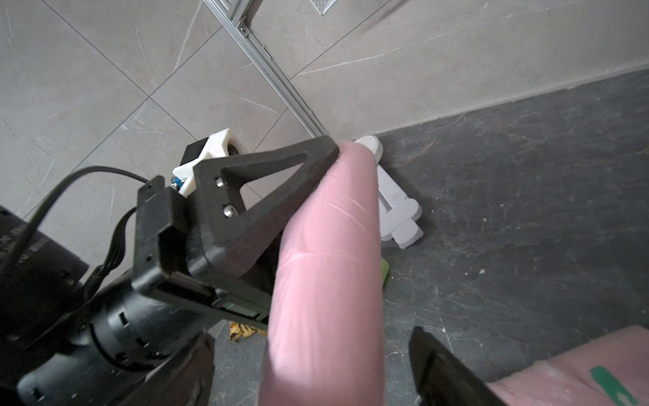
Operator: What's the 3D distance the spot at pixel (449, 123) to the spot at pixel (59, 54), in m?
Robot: 0.773
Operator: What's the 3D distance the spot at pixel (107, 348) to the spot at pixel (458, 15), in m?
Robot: 0.525
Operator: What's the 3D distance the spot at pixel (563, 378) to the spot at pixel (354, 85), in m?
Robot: 0.570
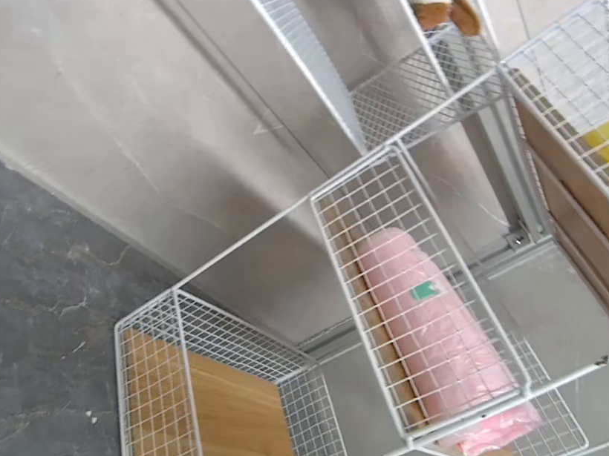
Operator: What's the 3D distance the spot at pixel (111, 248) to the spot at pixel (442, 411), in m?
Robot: 0.377
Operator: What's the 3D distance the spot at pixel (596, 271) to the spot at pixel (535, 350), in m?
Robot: 0.302
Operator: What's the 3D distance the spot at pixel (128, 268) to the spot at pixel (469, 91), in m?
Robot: 0.380
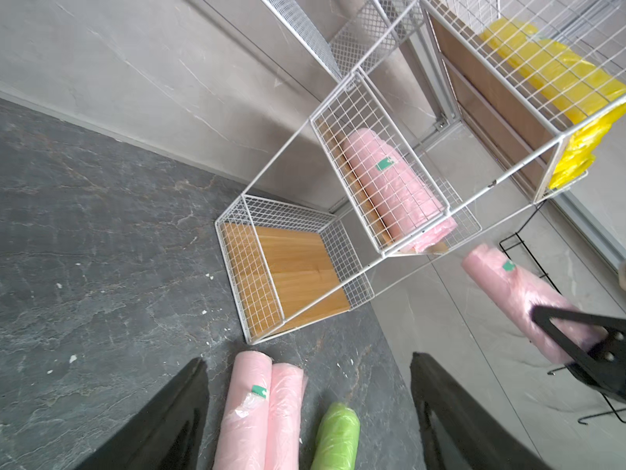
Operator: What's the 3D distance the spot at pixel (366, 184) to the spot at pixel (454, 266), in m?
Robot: 0.491
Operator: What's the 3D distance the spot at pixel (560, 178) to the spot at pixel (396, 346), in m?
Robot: 0.538
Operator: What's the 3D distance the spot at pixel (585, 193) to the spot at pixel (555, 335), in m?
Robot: 0.420
